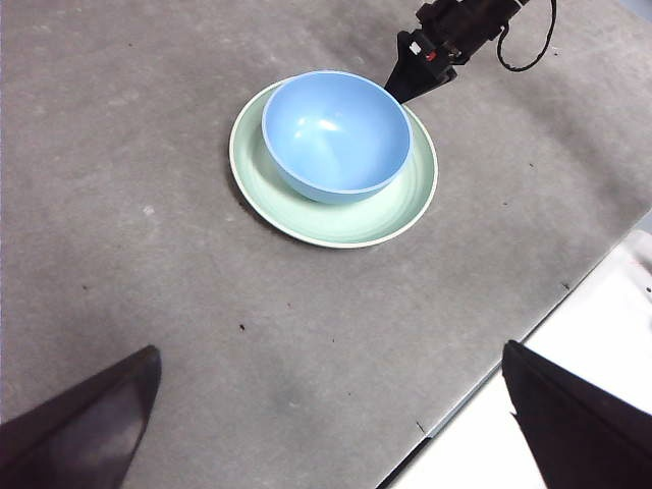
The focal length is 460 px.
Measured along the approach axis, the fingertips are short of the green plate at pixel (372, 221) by 31.9 centimeters.
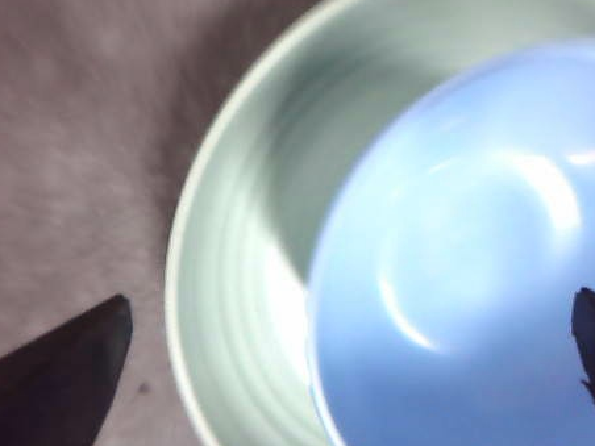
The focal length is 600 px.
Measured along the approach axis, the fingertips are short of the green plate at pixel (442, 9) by 8.6 centimeters.
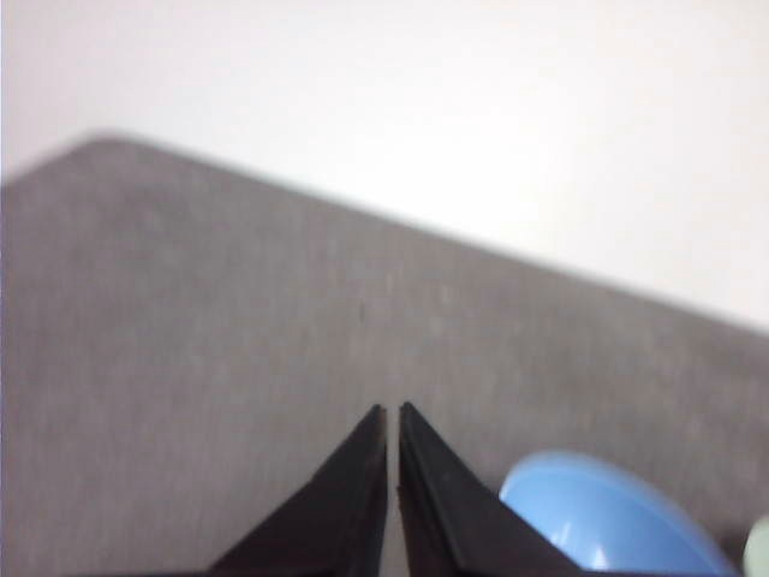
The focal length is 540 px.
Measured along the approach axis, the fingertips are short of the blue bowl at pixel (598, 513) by 15.5 centimeters.
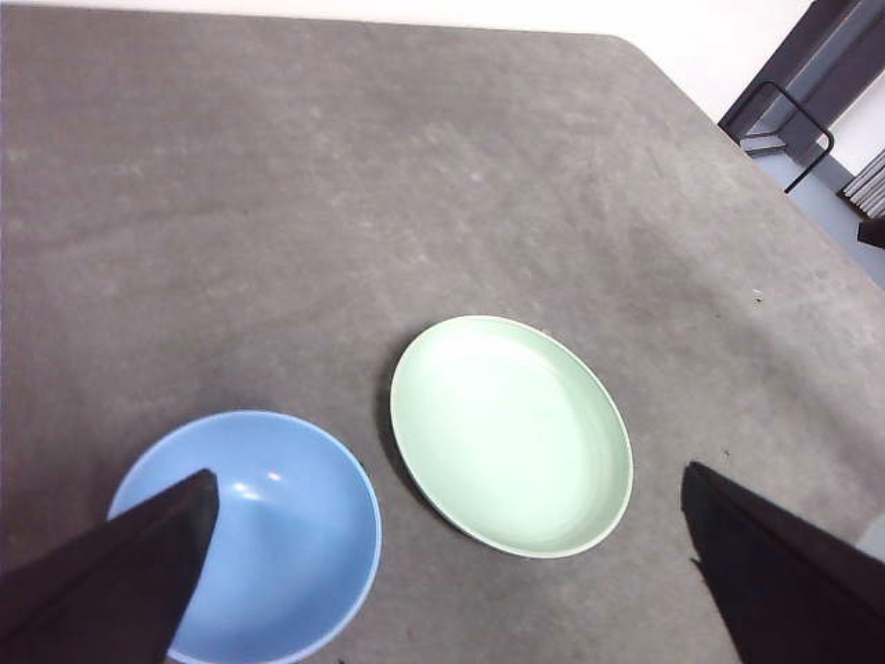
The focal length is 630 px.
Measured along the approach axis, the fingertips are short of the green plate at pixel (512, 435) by 32.7 centimeters.
